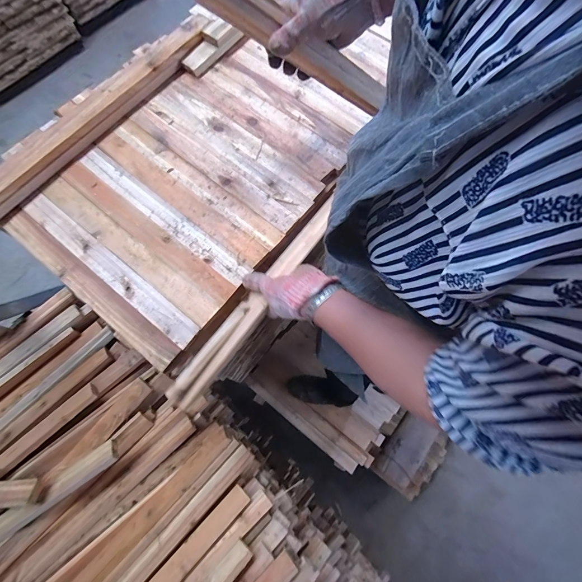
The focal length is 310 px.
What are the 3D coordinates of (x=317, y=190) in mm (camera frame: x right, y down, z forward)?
(47, -182, 571)

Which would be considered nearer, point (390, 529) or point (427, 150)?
point (427, 150)

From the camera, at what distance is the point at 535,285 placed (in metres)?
0.133

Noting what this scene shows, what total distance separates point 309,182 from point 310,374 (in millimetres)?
813

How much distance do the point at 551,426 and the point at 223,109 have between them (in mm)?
687

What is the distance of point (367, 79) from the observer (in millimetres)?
478

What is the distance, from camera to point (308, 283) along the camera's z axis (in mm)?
425

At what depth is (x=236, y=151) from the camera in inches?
23.29

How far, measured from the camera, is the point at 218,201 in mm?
558

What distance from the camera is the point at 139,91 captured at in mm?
607

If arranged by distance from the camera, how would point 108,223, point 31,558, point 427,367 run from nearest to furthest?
point 427,367, point 108,223, point 31,558

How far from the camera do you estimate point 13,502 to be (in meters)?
0.577

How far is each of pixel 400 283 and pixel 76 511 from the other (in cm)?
81.3

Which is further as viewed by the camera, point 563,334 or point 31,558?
point 31,558

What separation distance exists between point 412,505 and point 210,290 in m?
2.187

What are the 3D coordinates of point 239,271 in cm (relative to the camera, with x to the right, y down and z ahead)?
(-8.5, -3.2, 51.6)

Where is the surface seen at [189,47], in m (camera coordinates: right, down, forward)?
(-0.205, -0.496, 0.640)

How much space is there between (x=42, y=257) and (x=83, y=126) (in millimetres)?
244

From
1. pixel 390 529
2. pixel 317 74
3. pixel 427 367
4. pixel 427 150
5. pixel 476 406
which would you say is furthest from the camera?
pixel 390 529

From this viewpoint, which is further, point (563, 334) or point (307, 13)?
point (307, 13)

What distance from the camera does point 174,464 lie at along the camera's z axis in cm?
70.4

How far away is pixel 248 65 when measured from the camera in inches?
26.57

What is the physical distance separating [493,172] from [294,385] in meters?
1.134
